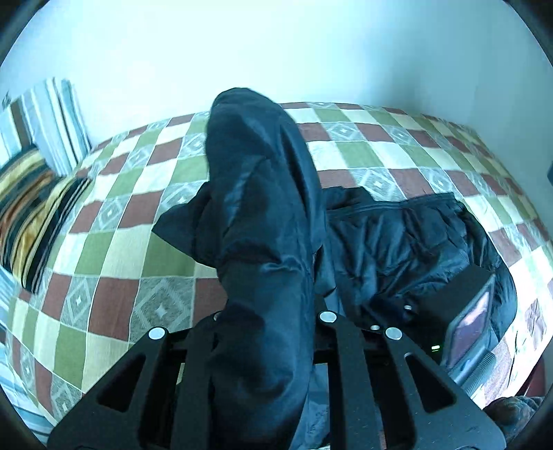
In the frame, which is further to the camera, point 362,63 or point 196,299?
point 362,63

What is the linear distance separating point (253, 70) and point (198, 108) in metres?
0.247

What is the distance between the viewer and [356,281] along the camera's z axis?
0.760 feet

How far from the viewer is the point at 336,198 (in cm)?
33.5

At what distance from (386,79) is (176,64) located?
0.773 metres

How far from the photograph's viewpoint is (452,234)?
0.244m

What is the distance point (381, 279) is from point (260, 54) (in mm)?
725

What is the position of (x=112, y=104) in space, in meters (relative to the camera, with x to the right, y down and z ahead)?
(-0.674, -0.481, 0.582)

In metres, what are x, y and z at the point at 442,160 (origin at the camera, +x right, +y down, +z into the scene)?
(0.489, -0.180, 0.464)

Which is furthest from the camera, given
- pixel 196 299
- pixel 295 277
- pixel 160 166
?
pixel 160 166

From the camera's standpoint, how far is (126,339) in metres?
0.217

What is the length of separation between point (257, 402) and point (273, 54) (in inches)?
31.22

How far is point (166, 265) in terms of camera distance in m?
0.302

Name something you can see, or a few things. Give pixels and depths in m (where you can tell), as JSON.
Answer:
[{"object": "phone screen", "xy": [474, 318]}, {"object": "white wall", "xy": [277, 52], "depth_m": 0.546}]

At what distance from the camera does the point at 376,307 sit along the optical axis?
215mm

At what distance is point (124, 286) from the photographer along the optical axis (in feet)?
0.897

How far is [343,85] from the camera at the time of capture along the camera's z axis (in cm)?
63.2

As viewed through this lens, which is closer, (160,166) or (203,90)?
(160,166)
